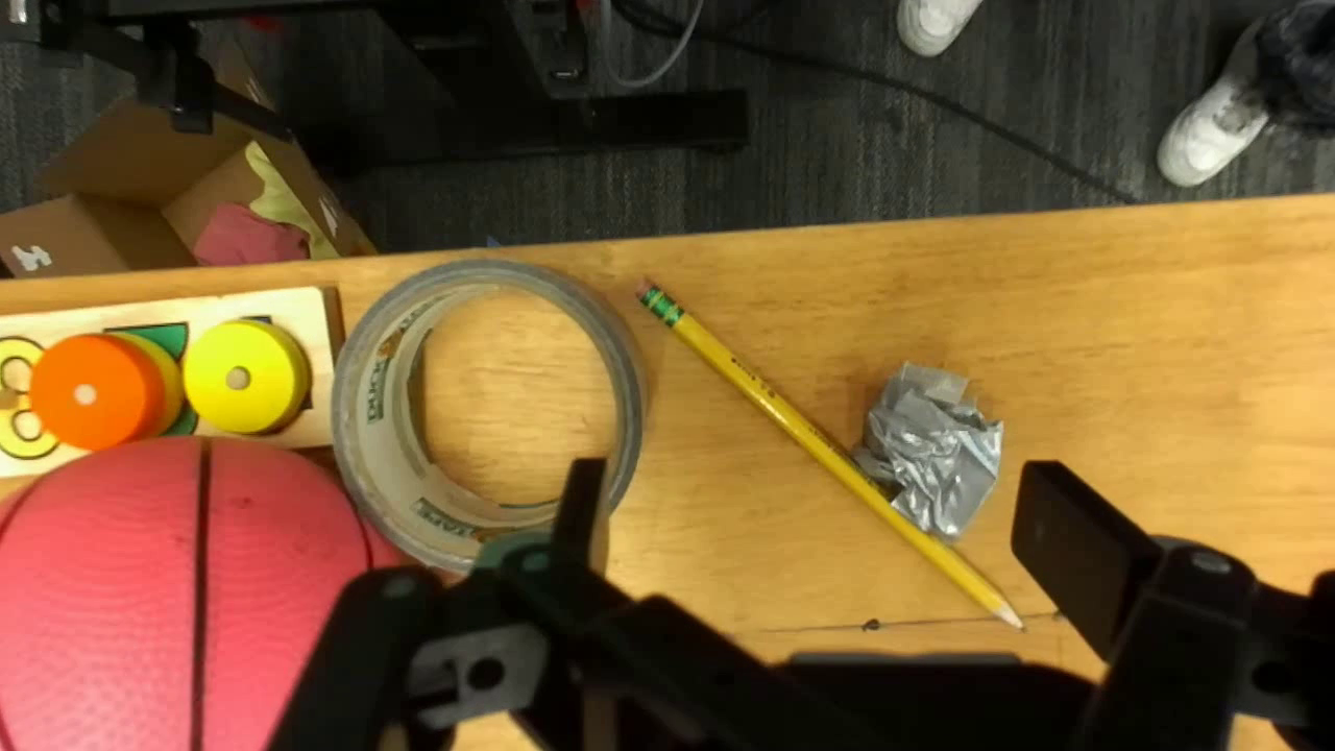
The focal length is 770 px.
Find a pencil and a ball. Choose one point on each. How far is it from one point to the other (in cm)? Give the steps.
Pencil: at (831, 457), depth: about 26.2 cm
Ball: at (188, 543), depth: about 18.1 cm
Difference across the image: about 16.9 cm
Depth difference = 26.2 - 18.1 = 8.1 cm
Distance = sqrt(difference across the image^2 + depth difference^2) = sqrt(16.9^2 + 8.1^2) = 18.7 cm
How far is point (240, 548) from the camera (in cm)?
18.6
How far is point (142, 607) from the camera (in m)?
0.17
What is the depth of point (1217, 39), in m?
1.10
